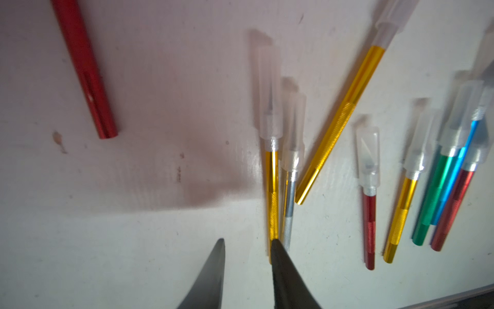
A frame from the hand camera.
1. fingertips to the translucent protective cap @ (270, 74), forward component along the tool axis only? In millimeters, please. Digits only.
32
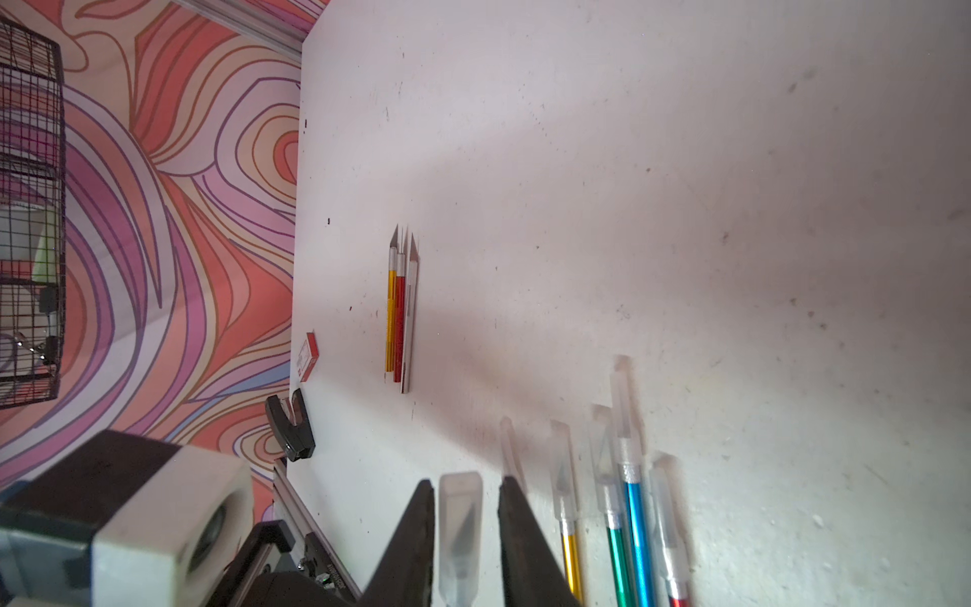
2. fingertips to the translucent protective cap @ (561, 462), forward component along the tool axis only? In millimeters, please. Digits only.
78
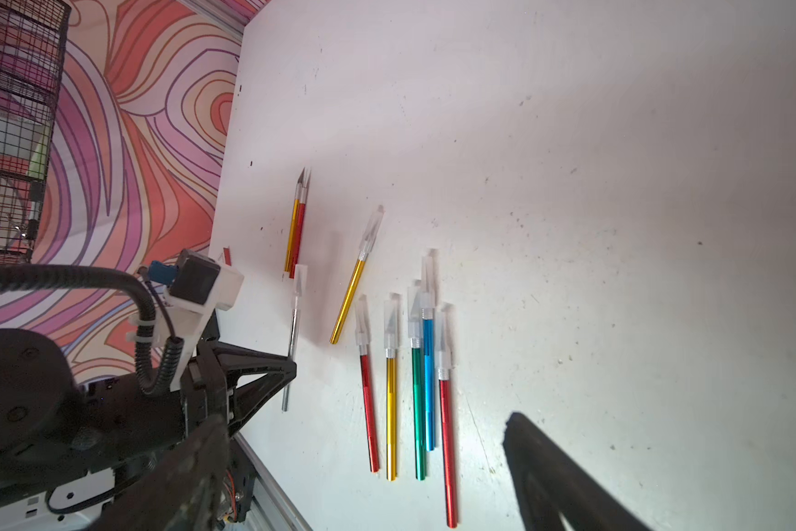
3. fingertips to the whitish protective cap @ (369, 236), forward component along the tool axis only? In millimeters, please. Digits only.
231
